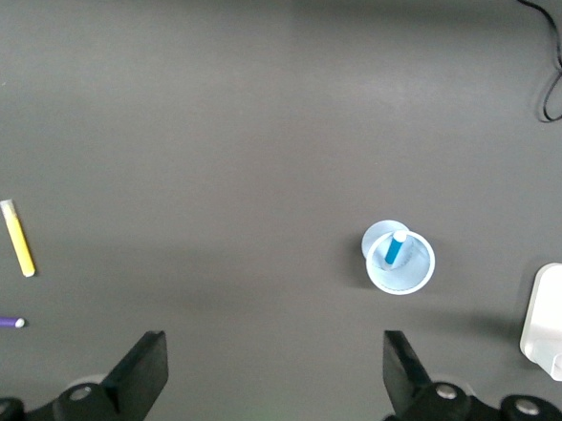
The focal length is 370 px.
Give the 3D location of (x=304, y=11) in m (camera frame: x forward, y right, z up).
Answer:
(0.535, 0.034, 0.288)

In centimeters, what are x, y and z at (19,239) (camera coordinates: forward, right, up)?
(62.5, -43.6, -4.8)

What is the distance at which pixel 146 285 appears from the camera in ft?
2.06

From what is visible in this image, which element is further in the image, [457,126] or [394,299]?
[394,299]

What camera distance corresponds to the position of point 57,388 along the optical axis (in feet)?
2.23

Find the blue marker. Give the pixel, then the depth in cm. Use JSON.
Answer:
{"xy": [396, 247], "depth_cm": 48.1}

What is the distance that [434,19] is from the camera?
523 mm

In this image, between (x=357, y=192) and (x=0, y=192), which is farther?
(x=0, y=192)

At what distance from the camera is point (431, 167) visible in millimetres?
559

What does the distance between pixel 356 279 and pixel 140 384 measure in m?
0.50

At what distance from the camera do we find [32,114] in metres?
0.59

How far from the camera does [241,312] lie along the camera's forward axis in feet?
2.05

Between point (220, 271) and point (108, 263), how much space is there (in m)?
0.19

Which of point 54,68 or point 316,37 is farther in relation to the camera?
point 54,68

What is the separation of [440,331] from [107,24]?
71.4cm

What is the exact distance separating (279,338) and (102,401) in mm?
549

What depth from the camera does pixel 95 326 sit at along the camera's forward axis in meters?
0.65

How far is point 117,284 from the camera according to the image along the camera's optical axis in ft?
2.08
